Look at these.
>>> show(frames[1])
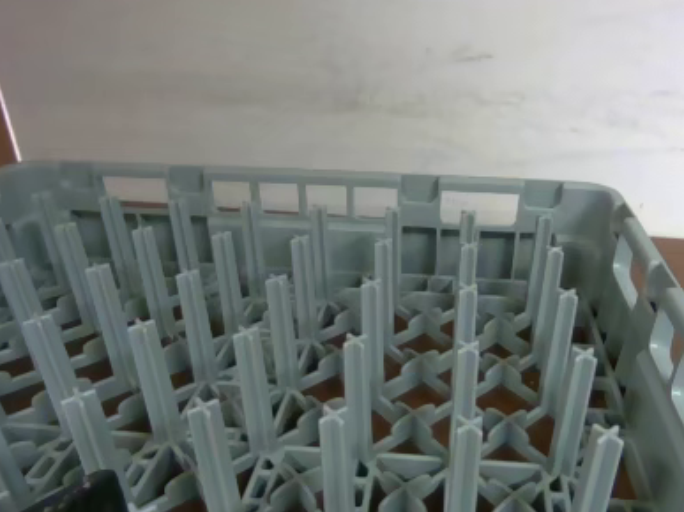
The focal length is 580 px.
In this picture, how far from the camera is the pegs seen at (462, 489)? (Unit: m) Around 0.236 m.
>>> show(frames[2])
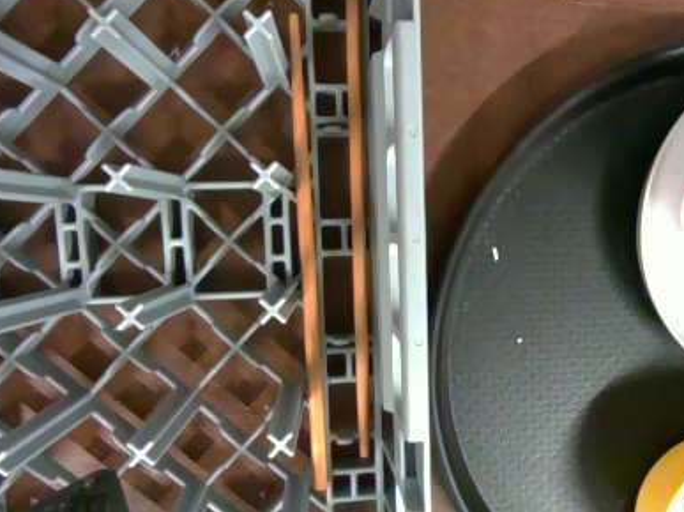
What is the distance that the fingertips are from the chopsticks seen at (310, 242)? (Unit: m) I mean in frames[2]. Around 0.205 m.
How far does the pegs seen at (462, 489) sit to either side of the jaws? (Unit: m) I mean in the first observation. Right 0.021 m.
